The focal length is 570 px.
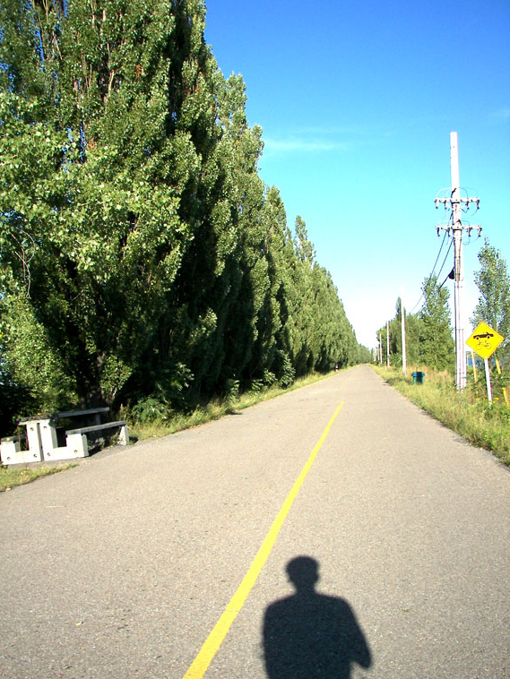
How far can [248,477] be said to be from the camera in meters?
8.77

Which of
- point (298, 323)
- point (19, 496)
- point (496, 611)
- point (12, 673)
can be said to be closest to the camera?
point (12, 673)

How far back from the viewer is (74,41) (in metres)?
14.8

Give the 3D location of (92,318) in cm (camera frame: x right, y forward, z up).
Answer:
(-403, 1410, 52)

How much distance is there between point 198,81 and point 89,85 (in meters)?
4.26

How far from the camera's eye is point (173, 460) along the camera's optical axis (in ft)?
35.3

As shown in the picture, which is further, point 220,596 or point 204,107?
point 204,107

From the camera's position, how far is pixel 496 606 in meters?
4.07

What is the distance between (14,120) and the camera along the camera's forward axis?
9.11m

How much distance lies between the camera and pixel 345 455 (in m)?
10.9

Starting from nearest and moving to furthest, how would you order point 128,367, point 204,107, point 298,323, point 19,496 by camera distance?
1. point 19,496
2. point 128,367
3. point 204,107
4. point 298,323

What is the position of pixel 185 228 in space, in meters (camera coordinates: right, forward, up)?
(-1.53, 12.47, 2.43)

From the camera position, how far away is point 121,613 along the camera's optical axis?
13.3 ft

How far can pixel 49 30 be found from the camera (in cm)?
1501

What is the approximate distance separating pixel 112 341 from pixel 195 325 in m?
3.43

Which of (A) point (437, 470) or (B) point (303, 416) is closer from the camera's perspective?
(A) point (437, 470)

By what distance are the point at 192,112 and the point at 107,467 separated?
1128 centimetres

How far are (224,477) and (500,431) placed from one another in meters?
6.32

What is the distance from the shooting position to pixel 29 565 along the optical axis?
5.13 m

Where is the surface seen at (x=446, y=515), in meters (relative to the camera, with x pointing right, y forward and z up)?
(2.18, 6.45, -2.00)

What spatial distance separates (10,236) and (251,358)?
20.9 metres

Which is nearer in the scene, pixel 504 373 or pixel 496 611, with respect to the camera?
pixel 496 611

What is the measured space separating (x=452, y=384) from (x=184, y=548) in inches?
842
